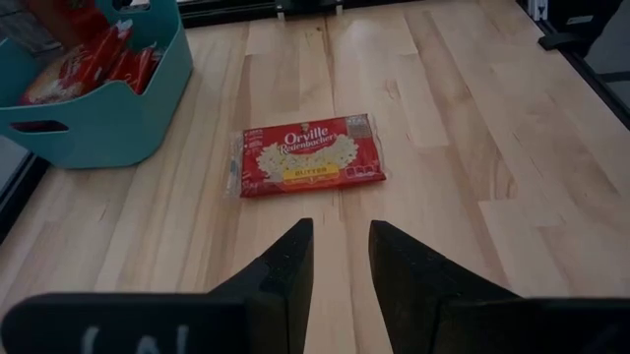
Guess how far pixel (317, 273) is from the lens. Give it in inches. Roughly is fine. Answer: Its depth is about 12 inches.
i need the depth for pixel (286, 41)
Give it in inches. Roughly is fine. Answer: Approximately 21 inches.
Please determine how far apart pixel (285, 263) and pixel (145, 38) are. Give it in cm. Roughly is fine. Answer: About 57 centimetres apart.
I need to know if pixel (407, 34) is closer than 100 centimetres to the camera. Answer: yes
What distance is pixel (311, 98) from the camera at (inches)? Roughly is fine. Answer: It's 18 inches away.
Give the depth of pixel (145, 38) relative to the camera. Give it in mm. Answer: It's roughly 509 millimetres from the lens.
